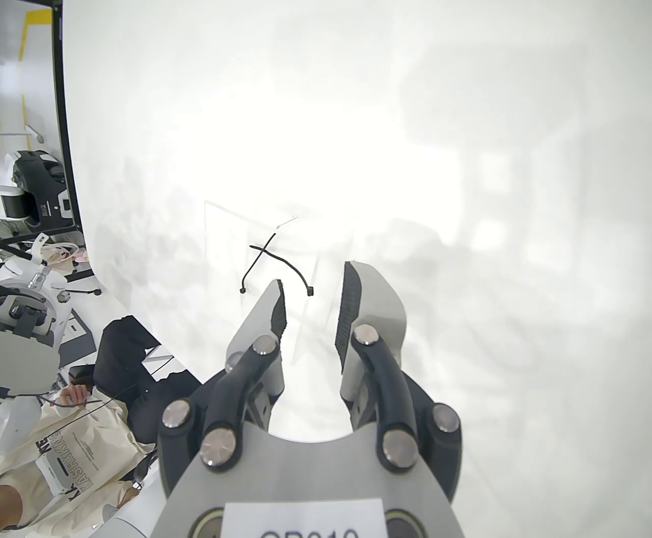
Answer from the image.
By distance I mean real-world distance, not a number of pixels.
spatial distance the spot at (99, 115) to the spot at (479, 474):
20.6 in
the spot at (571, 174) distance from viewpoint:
3.9 in
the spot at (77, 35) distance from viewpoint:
9.9 in
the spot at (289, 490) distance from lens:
1.9 in
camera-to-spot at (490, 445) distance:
6.2 in
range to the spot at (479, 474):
6.6 in
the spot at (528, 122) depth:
4.0 in
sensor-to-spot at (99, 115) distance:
10.8 in
